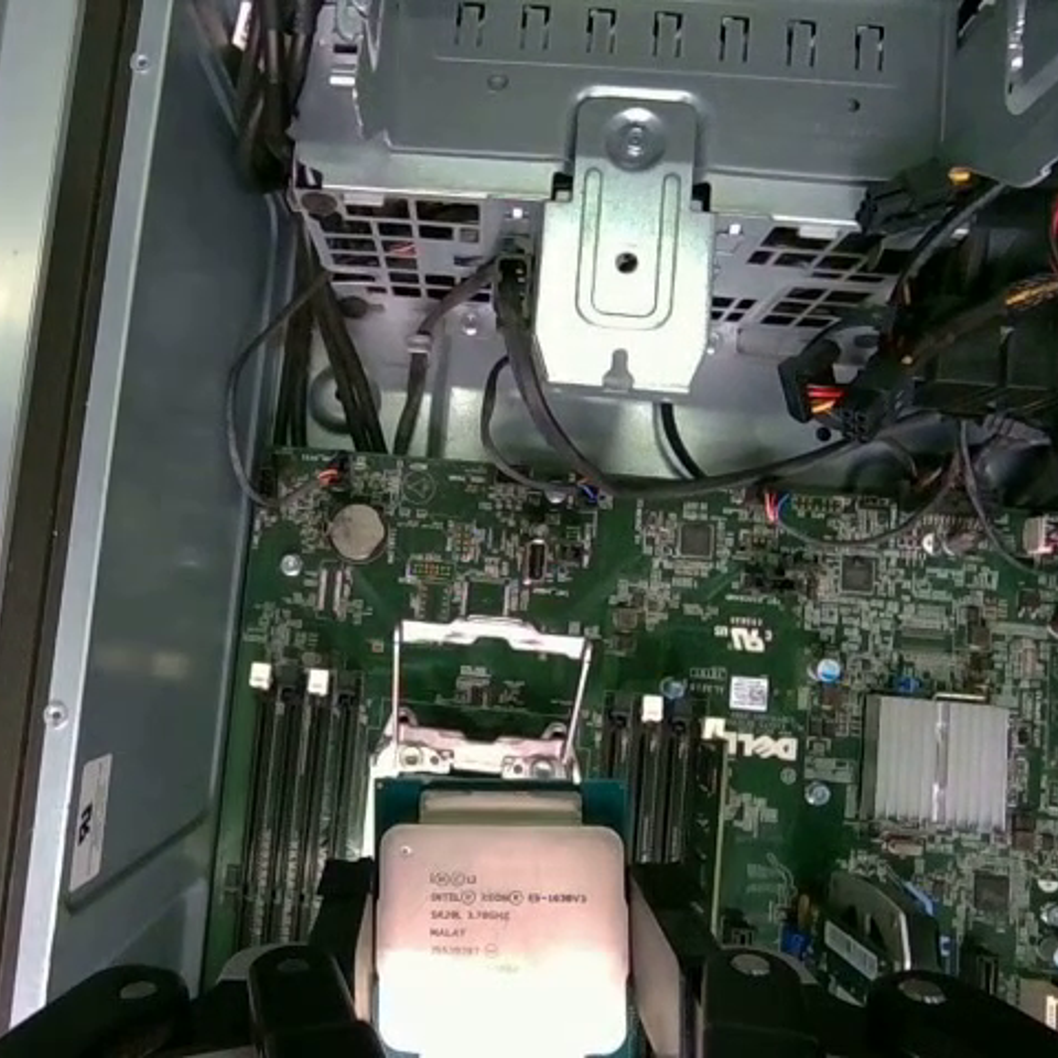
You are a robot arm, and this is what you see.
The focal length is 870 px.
Can you estimate how wide the finned heatsink actually is, in inches? Format: JSON Answer: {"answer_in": 2}
Quick one: depth of the cpu cover, in inches? Format: JSON Answer: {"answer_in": 12}
Depth to the metal drive cage, please. (in inches) Format: JSON Answer: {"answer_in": 10}
